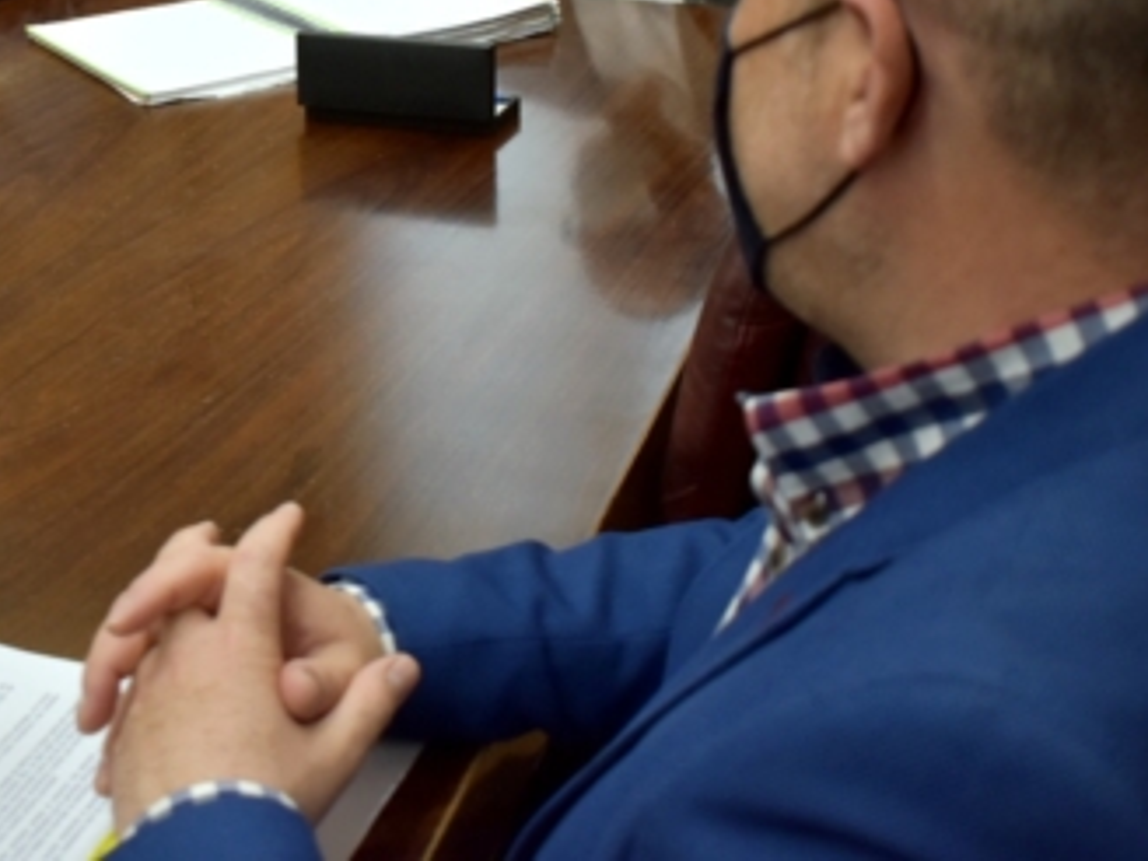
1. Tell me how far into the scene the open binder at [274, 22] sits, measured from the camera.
2.58 metres
